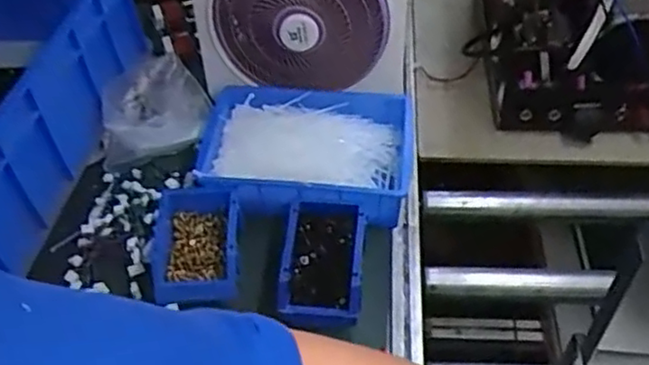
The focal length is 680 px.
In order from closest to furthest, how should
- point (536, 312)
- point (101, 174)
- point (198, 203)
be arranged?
1. point (198, 203)
2. point (101, 174)
3. point (536, 312)

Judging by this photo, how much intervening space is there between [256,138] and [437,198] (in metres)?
0.29

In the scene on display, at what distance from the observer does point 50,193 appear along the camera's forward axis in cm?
97.4

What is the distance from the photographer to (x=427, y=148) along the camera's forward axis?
1.14 metres

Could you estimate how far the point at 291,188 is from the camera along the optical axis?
91.6cm

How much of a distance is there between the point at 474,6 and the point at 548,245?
2.080ft

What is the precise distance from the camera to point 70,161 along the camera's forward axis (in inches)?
40.59

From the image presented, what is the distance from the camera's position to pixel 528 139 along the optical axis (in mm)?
1126

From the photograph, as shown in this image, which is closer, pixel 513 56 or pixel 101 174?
pixel 101 174

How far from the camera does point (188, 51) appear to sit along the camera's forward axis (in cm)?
125.6

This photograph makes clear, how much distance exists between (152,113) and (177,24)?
0.993 feet

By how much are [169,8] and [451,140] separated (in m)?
0.59

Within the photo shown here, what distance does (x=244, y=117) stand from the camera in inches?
39.46

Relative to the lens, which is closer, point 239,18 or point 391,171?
point 391,171

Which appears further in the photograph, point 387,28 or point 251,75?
point 251,75

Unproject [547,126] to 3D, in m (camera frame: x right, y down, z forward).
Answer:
(0.362, -0.090, 1.106)

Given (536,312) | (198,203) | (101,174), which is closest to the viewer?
(198,203)

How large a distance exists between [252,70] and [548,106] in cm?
51.0

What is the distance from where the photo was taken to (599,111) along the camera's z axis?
42.40 inches

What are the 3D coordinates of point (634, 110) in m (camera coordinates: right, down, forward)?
(0.490, -0.114, 1.077)

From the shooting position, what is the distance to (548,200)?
1.05m

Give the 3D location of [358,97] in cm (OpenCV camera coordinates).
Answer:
(5.2, -13.0, 103.6)

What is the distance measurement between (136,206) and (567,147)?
0.69m
